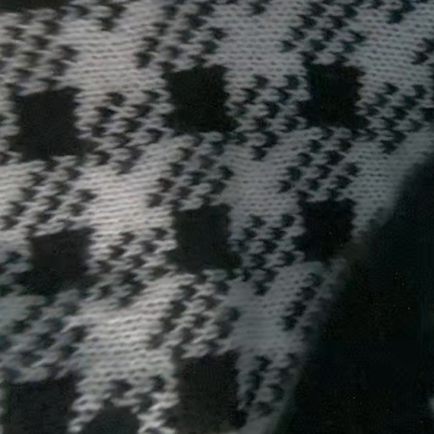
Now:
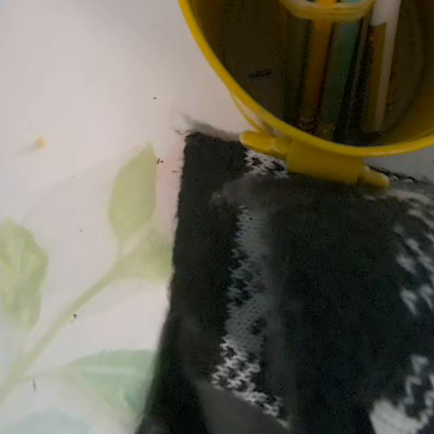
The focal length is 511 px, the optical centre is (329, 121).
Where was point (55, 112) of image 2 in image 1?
out of view
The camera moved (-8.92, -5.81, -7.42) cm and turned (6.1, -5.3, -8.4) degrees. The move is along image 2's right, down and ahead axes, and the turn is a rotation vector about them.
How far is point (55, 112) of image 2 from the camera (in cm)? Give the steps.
In image 1: out of view, so can't triangulate
Depth ≈ 22.3 cm
